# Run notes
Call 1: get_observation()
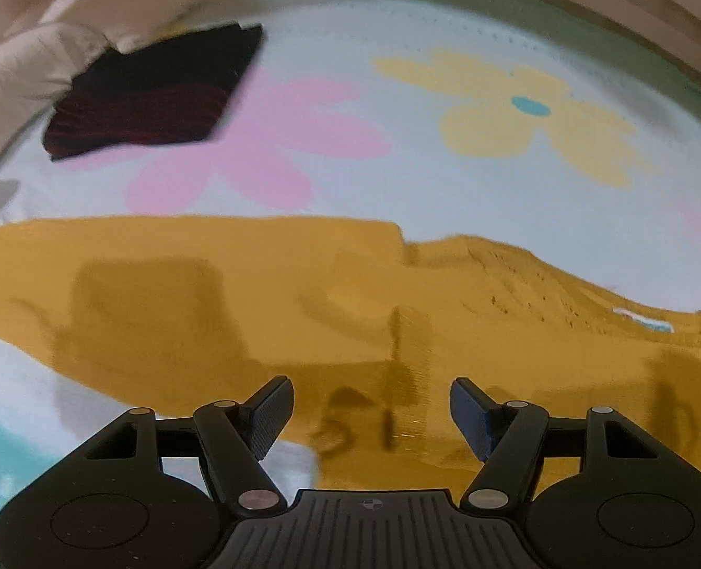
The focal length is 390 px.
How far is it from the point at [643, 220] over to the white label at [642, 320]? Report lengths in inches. 4.7 inches.
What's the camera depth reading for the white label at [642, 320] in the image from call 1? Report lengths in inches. 8.1 inches.
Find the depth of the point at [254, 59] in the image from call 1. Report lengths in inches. 14.0 inches.
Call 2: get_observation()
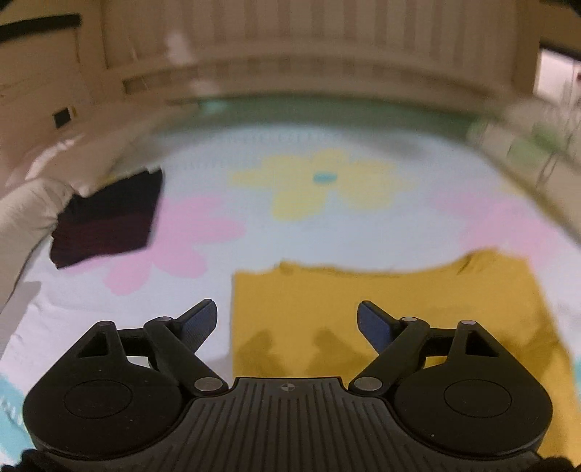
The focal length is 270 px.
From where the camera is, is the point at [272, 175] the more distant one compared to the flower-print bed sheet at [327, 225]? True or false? True.
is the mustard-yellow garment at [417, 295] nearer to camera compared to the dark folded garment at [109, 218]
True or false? True.
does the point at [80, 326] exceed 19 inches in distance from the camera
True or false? False.
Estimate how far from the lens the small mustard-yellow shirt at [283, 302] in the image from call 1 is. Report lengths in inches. 7.7 inches.
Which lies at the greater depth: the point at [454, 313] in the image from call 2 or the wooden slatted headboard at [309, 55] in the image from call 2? The wooden slatted headboard at [309, 55] in the image from call 2.
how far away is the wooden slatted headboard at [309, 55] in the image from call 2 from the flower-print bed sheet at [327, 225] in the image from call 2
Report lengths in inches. 28.7 inches.
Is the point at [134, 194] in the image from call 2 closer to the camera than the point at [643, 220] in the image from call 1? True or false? False.
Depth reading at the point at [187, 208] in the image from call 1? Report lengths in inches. 9.2 inches.
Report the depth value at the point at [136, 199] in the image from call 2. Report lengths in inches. 16.1 inches.
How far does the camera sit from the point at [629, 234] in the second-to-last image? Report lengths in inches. 10.1 inches.
